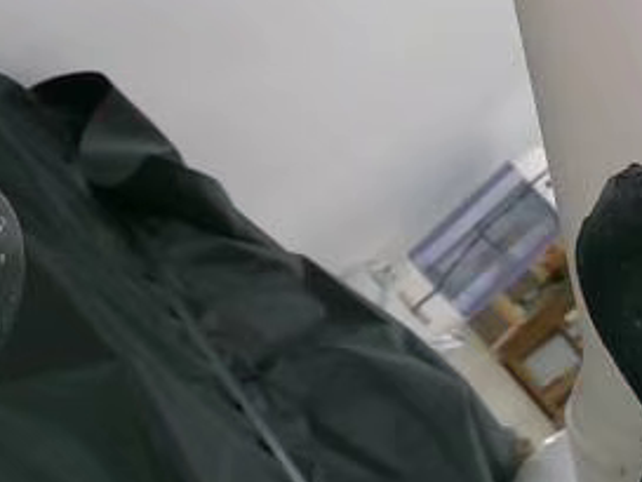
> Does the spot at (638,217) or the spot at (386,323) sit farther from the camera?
the spot at (386,323)
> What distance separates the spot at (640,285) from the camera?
95 millimetres
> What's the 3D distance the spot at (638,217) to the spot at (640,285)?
7 millimetres
